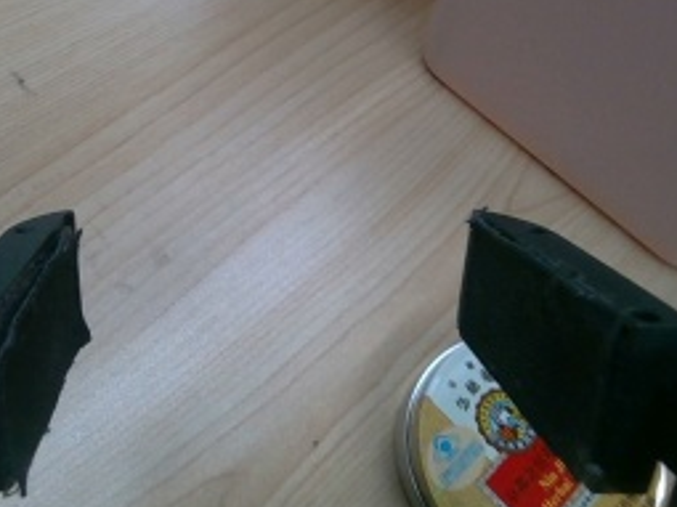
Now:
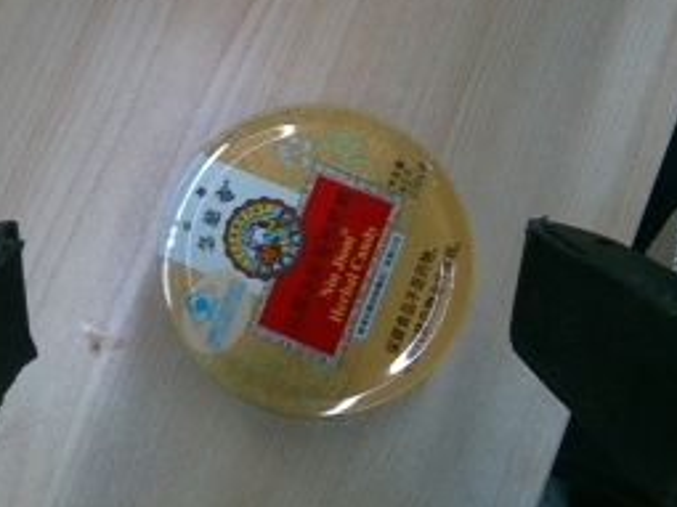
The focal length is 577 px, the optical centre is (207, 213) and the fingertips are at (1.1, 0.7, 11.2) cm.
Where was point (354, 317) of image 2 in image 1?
out of view
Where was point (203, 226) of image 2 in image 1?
[464, 390]
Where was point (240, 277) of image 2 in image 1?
[481, 440]
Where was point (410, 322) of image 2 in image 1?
out of view
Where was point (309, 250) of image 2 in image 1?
[539, 446]
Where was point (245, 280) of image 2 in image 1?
[484, 444]
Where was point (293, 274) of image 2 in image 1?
[522, 458]
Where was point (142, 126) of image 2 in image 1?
[407, 300]
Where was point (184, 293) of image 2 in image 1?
[434, 431]
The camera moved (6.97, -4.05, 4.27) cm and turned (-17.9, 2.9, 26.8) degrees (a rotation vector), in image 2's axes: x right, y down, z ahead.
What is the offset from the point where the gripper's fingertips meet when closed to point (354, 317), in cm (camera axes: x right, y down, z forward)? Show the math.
Match in image 1: out of view, so can't triangulate
Depth by eye ≈ 12.5 cm
Right of the camera = (x − centre x) × depth / focal length = (354 − 207) × 12.5 / 577 = 3.2 cm
Down from the camera = (y − centre y) × depth / focal length = (317 − 213) × 12.5 / 577 = 2.3 cm
Offset = (right, down, depth) − fingertips = (3.2, 2.3, 12.5) − (1.1, 0.7, 11.2) = (2.1, 1.6, 1.3) cm
Would the fingertips close on that exact spot? no
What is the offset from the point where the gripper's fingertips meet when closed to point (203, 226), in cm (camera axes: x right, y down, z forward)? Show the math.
Match in image 1: (464, 390)
Lens distortion: small
With the camera's turn undone = (464, 390) rotated by (17.9, -2.9, -26.8) degrees = (437, 87)
Shift in x = 437 − 203 = 234 px
Pixels from centre = 437 − 207 = 230 px
Depth = (focal length × move right − pixels from centre × move ahead) / shift = (577 × 6.97 − 230 × 4.27) / 234 = (4021.69 − 982.1) / 234 = 3039.59 / 234 = 13.0 cm
Right of the camera = (x − centre x) × depth / focal length = (203 − 207) × 13.0 / 577 = -0.1 cm
Down from the camera = (y − centre y) × depth / focal length = (226 − 213) × 13.0 / 577 = 0.3 cm
Offset = (right, down, depth) − fingertips = (-0.1, 0.3, 13.0) − (1.1, 0.7, 11.2) = (-1.2, -0.4, 1.8) cm
Would the fingertips close on that exact spot? no
